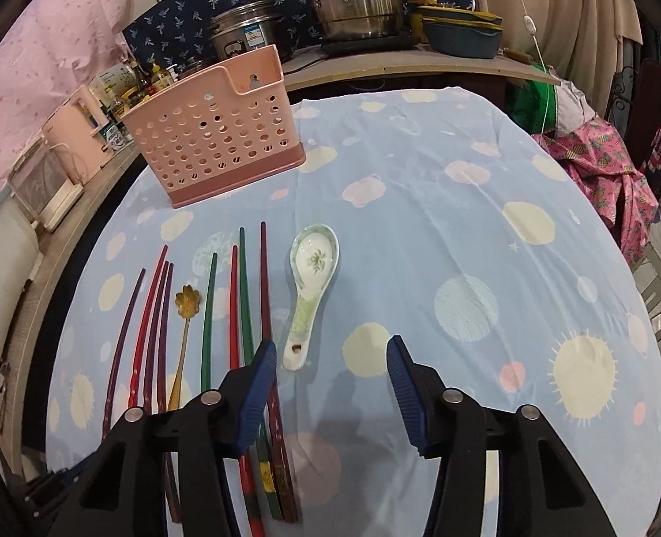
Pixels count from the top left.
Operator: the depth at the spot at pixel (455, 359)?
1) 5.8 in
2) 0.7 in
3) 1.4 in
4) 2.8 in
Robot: 1
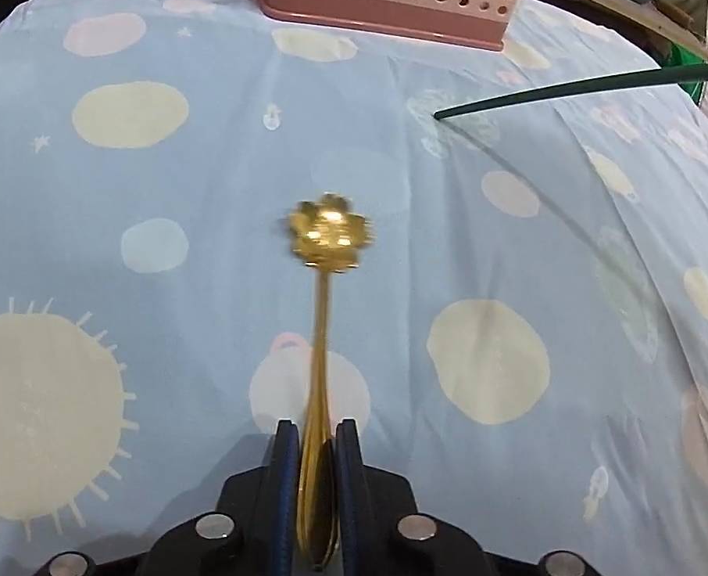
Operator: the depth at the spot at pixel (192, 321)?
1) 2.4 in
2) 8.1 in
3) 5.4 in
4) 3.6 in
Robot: 3
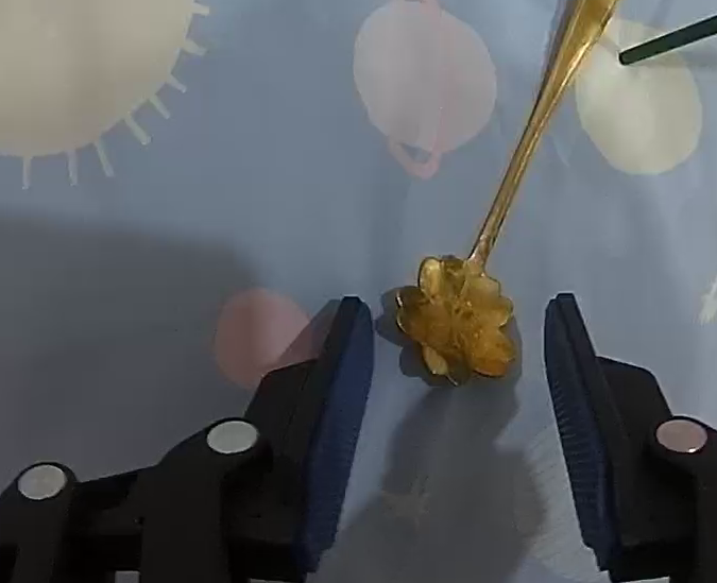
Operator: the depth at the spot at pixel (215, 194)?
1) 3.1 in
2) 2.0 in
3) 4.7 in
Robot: 3
